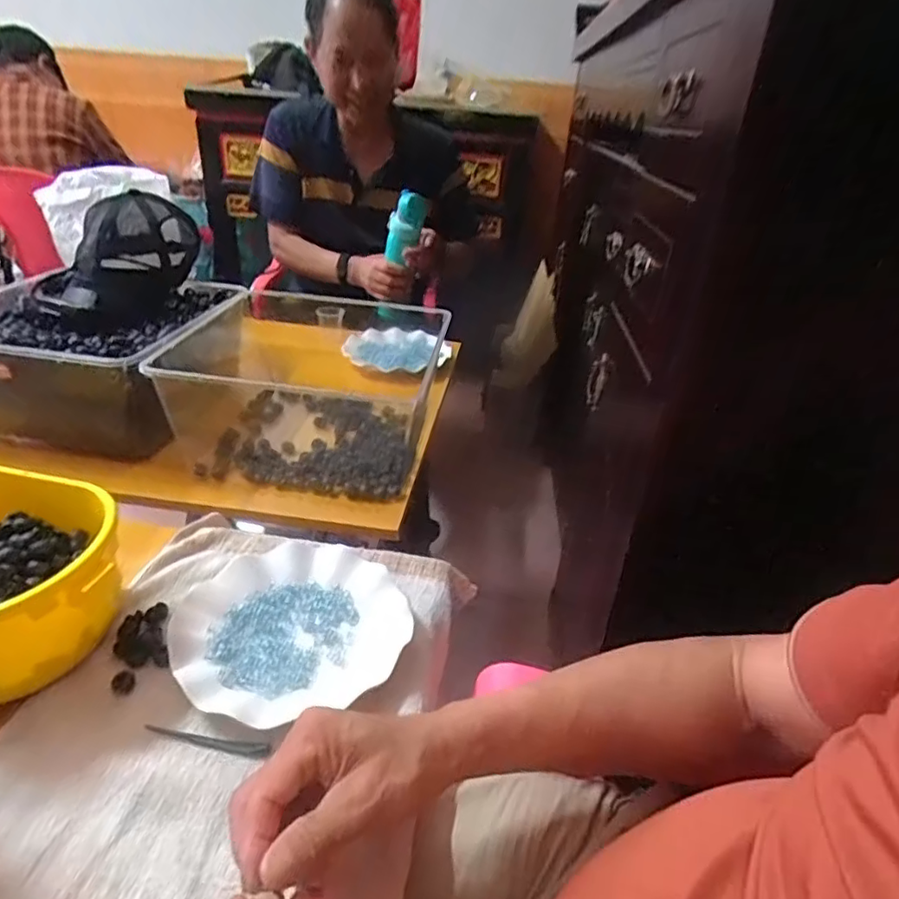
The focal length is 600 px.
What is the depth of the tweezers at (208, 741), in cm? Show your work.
Edges: (146, 729), (272, 749)
Physical size parallel to the image plane: about 8.9 cm
Apparent size = sqrt((272 - 146)^2 + (749 - 729)^2) = 128 px
Depth = focal length * physical size / apparent size = 600 * 8.9 / 128 = 41.7 cm
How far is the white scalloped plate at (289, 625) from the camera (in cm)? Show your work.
Edges: (166, 636), (413, 636)
Physical size parallel to the image plane: about 20.4 cm
Apparent size = 413 - 166 = 247 px
Depth = focal length * physical size / apparent size = 600 * 20.4 / 247 = 49.6 cm
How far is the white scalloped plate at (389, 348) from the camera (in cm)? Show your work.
Edges: (341, 349), (451, 352)
Physical size parallel to the image plane: about 18.7 cm
Apparent size = sqrt((451 - 341)^2 + (352 - 349)^2) = 110 px
Depth = focal length * physical size / apparent size = 600 * 18.7 / 110 = 102.0 cm
